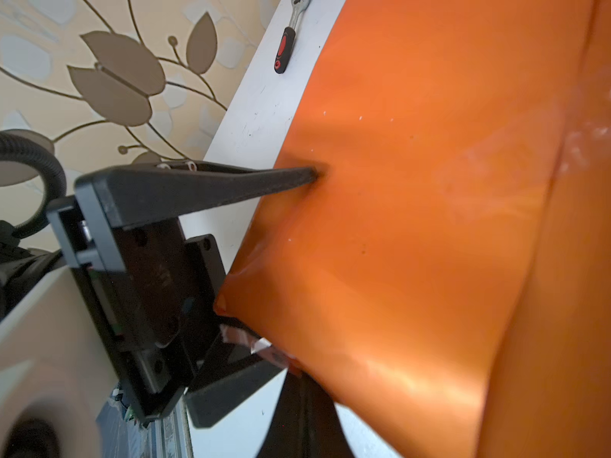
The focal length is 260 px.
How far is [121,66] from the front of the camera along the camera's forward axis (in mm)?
489

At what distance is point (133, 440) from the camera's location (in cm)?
33.6

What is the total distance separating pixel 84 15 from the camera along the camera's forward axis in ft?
1.444

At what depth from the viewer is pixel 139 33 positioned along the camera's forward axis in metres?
0.483

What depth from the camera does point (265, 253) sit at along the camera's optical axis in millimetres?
114

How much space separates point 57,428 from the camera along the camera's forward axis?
6.1 centimetres

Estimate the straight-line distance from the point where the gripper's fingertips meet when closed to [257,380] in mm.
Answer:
34

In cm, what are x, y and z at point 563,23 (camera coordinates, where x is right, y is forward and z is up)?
(6.2, 6.0, 4.6)

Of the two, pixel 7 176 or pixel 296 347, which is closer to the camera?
pixel 296 347

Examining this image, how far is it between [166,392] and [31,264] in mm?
92

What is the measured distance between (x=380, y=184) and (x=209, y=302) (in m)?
0.116

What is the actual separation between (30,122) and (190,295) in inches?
22.86

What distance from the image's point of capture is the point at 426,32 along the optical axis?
0.306ft

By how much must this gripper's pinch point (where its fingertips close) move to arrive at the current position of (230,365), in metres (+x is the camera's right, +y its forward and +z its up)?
(-0.033, 0.023, -0.010)

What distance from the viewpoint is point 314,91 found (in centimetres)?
14.0

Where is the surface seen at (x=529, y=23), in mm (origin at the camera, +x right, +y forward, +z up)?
(59, 66, 50)

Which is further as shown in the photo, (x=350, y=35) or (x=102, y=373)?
(x=350, y=35)

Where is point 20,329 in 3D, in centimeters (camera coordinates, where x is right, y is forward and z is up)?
(-7.9, 7.1, -2.6)

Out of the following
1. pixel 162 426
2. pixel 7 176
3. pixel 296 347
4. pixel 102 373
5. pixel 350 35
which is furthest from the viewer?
pixel 7 176

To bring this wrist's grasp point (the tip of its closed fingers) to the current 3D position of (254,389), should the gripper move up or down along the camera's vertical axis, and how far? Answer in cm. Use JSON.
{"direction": "down", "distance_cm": 2.0}

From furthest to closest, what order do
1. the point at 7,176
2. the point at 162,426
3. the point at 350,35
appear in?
the point at 7,176
the point at 162,426
the point at 350,35

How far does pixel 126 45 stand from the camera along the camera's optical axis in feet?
1.577

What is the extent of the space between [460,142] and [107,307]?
13.7 cm

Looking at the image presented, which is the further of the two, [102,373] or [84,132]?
[84,132]

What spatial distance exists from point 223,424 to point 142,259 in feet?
0.643

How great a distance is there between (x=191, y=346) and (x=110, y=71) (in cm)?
58.3

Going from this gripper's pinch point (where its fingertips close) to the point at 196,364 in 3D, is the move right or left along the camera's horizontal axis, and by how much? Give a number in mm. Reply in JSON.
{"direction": "left", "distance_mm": 54}
